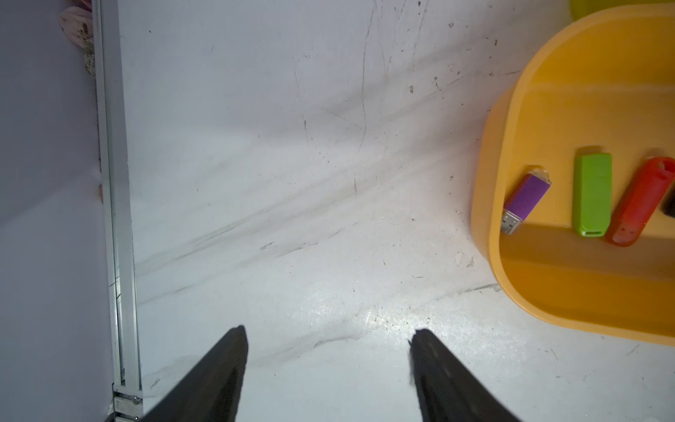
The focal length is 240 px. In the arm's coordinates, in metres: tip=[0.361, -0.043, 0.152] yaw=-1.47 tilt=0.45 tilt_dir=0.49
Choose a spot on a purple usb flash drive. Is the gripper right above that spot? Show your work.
Purple usb flash drive: pixel (535, 183)
Going straight down, the gripper lands at: (358, 256)
Offset right in the image ≈ 0.138 m
Offset up in the image ≈ 0.062 m
Image right, in the arm's axes = (cos(yaw), sin(yaw)) = (cos(-1.47), sin(-1.47)) = (0.101, -0.995)
Image up, in the arm's axes = (-sin(yaw), cos(yaw)) = (0.995, 0.101)
Move = offset right × image right + offset up × image up = 0.138 × (0.101, -0.995) + 0.062 × (0.995, 0.101) = (0.076, -0.131) m
Goal = tip + move = (0.361, -0.043) + (0.076, -0.131) = (0.437, -0.174) m
Distance to move = √(0.076² + (-0.131)²) = 0.151 m
Lined up (within 0.02 m)? 0.151 ≥ 0.02, so no
